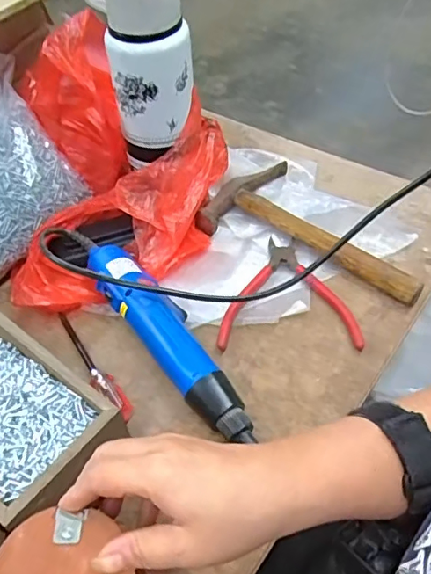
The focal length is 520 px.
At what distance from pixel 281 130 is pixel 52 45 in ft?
5.790

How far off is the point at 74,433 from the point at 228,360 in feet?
0.522

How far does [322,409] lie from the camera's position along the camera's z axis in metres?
0.434

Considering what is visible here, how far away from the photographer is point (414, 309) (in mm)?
497

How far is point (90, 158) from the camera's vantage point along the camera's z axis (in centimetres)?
54.4

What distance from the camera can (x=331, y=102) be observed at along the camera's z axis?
2258mm

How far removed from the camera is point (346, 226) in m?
0.562

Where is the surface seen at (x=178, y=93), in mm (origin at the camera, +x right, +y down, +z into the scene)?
(-33, -172, 468)

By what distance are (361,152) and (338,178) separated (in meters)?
1.678

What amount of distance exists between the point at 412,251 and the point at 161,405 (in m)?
0.300

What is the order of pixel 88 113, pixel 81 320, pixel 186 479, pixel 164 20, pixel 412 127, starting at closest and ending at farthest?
pixel 186 479 < pixel 164 20 < pixel 81 320 < pixel 88 113 < pixel 412 127

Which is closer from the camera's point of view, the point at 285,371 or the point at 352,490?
the point at 352,490

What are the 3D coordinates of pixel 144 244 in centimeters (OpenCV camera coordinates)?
(-7.2, -4.2, 52.5)

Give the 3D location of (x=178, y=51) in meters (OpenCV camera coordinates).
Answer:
(-0.032, -0.198, 0.443)

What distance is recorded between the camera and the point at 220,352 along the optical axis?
1.537 feet

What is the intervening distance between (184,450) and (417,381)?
29.25 inches

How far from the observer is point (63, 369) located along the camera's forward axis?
0.375 metres

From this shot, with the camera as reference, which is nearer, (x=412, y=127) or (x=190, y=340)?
(x=190, y=340)

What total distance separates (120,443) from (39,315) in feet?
0.807

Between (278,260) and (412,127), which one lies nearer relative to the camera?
(278,260)

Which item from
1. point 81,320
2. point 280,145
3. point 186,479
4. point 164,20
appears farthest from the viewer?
point 280,145

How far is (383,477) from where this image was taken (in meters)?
0.266

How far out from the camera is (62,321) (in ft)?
1.626
